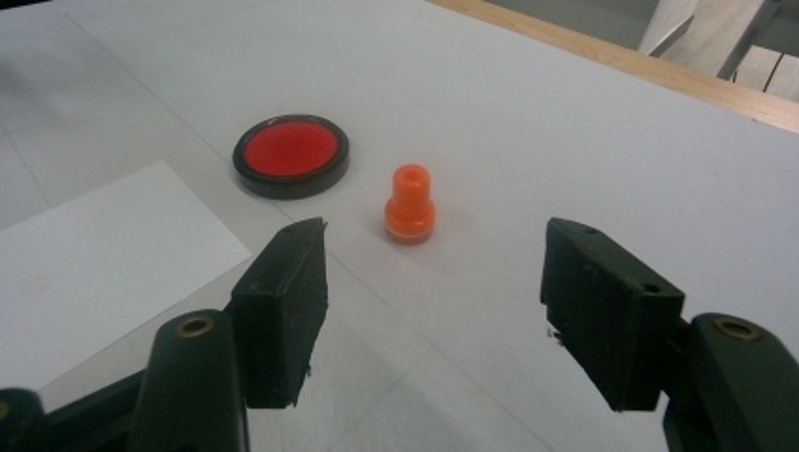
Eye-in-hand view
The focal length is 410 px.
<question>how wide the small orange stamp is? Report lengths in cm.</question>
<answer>2.4</answer>
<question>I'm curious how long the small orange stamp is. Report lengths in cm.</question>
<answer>4.0</answer>
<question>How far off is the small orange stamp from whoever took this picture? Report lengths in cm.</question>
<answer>19.7</answer>
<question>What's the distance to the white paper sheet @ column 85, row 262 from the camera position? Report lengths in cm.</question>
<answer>20.2</answer>
